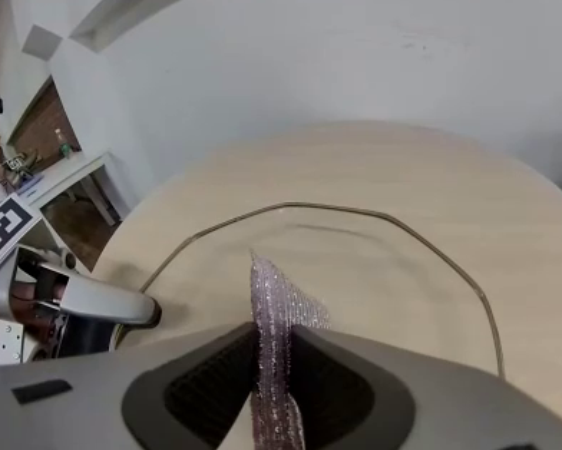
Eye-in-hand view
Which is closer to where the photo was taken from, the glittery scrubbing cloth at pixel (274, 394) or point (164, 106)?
the glittery scrubbing cloth at pixel (274, 394)
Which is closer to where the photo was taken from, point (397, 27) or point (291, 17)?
point (397, 27)
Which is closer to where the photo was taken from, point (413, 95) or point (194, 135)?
point (413, 95)
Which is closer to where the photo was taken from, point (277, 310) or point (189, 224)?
point (277, 310)
